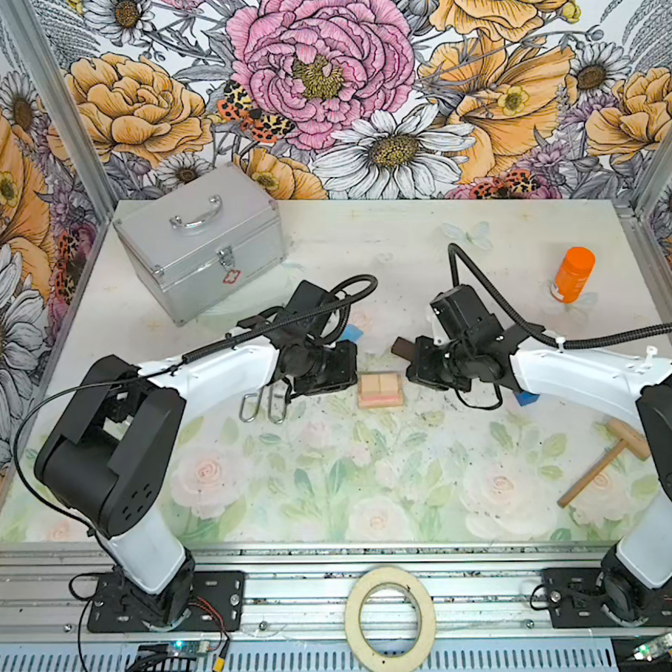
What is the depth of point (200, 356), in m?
0.569
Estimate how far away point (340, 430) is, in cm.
90.8
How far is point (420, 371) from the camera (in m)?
0.818
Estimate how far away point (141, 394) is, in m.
0.509
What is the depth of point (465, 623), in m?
0.750
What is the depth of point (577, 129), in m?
1.137
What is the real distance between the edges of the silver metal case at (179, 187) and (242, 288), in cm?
21.5
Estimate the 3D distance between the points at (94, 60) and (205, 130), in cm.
22.7
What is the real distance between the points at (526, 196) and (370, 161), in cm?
37.2
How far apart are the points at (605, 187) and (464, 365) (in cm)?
71.8
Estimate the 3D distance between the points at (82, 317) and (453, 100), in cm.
80.8
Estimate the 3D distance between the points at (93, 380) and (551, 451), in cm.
70.3
